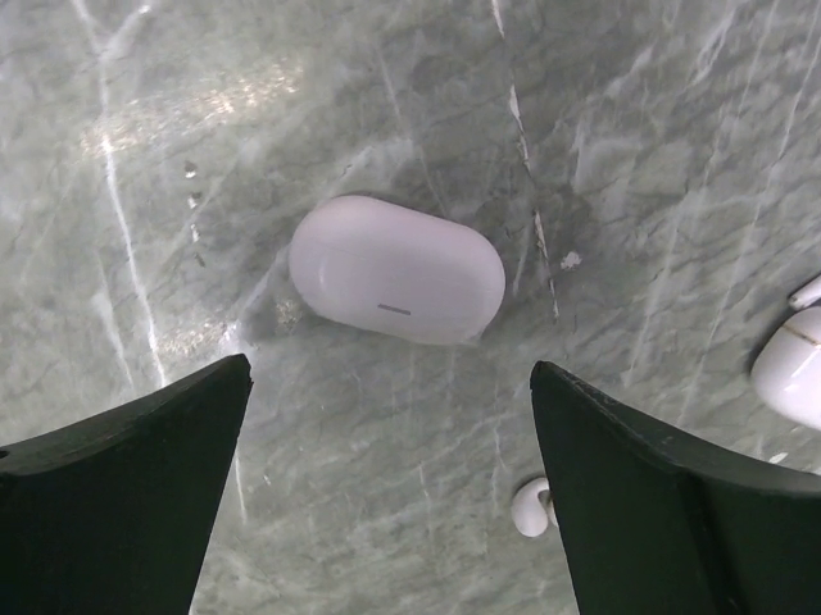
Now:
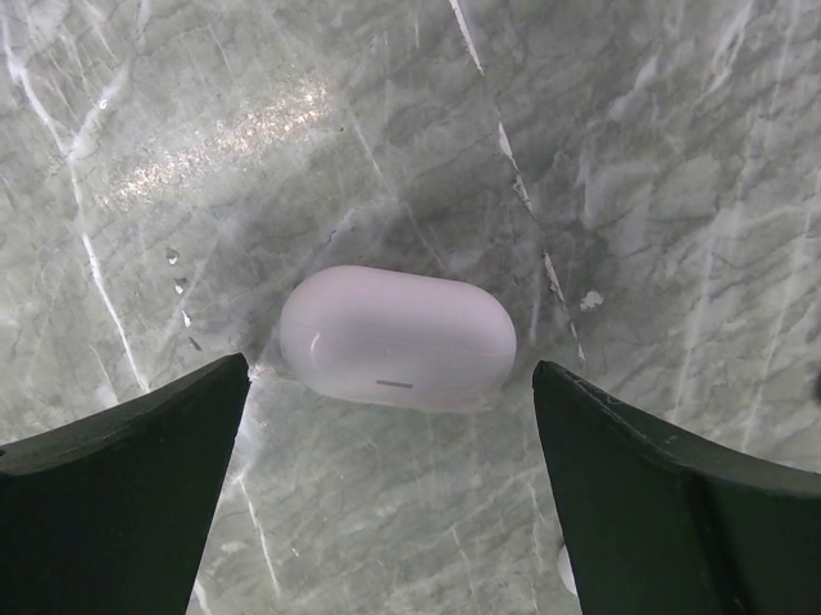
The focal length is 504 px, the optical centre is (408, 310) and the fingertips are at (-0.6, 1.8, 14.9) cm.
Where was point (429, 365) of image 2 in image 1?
[429, 295]
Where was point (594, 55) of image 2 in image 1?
[600, 36]
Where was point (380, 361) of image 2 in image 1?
[384, 287]
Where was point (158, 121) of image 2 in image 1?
[196, 34]
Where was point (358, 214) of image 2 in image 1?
[374, 152]
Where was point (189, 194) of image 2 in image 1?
[216, 110]
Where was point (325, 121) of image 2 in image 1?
[356, 59]
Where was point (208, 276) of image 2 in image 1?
[222, 193]
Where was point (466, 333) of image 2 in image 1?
[464, 270]
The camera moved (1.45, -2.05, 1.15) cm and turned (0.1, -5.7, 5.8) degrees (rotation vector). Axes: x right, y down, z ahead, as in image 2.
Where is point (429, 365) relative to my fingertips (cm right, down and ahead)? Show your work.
Match in image 1: (429, 295)
Lens distortion: small
Corrected for the turn = (429, 295) rotated by (-0.1, 5.7, -5.8) degrees = (478, 291)
Shift in y = 291 - 365 = -74 px
Pixels from centre = 291 - 310 = -19 px
Depth = (focal length × move down - pixels from centre × move ahead) / shift = (504 × (-2.05) - (-19) × 1.15) / (-74) = (-1033.2 - (-21.85)) / (-74) = -1011.35 / (-74) = 13.7 cm
Right of the camera = (x - centre x) × depth / focal length = (429 - 408) × 13.7 / 504 = 0.6 cm
Down from the camera = (y - centre y) × depth / focal length = (365 - 310) × 13.7 / 504 = 1.5 cm
From the fingertips = (right, down, depth) - fingertips = (0.6, 1.5, 13.7) - (-0.6, 1.8, 14.9) = (1.2, -0.3, -1.2) cm
Between the fingers? maybe
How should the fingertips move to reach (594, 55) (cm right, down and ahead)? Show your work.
Match in image 1: (600, 36)
Lens distortion: small
Corrected for the turn = (600, 36) rotated by (-0.1, 5.7, -5.8) degrees = (629, 4)
Shift in y = 4 - 55 = -51 px
Pixels from centre = 4 - 310 = -306 px
Depth = (focal length × move down - pixels from centre × move ahead) / shift = (504 × (-2.05) - (-306) × 1.15) / (-51) = (-1033.2 - (-351.9)) / (-51) = -681.3 / (-51) = 13.4 cm
Right of the camera = (x - centre x) × depth / focal length = (594 - 408) × 13.4 / 504 = 4.9 cm
Down from the camera = (y - centre y) × depth / focal length = (55 - 310) × 13.4 / 504 = -6.8 cm
From the fingertips = (right, down, depth) - fingertips = (4.9, -6.8, 13.4) - (-0.6, 1.8, 14.9) = (5.5, -8.6, -1.5) cm
Between the fingers? no
